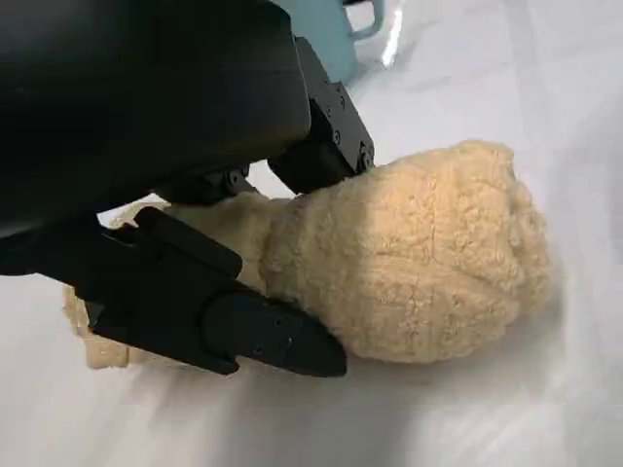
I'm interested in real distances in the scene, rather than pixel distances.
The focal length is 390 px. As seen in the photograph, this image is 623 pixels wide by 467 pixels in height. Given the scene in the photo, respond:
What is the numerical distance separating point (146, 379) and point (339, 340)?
119mm

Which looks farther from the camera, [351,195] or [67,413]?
[67,413]

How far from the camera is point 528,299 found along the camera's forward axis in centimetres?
11.0

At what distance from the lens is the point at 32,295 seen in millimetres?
294

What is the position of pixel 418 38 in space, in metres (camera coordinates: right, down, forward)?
(0.079, -0.154, 0.297)

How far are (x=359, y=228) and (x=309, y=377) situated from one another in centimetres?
7.3

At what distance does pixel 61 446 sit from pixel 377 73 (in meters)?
0.30

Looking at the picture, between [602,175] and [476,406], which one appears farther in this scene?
[602,175]

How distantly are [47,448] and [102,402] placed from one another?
0.03 metres

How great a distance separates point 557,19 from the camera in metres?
0.23

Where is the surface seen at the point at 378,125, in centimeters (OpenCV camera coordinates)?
(3.9, -6.9, 24.1)

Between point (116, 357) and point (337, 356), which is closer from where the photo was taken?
point (337, 356)

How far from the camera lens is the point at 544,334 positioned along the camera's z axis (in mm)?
122

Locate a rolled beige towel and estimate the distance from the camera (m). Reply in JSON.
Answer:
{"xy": [419, 263], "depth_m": 0.100}

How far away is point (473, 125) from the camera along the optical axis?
0.667ft

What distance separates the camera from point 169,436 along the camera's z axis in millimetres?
158

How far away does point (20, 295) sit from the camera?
0.30 m

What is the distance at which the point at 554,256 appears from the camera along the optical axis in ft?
0.45
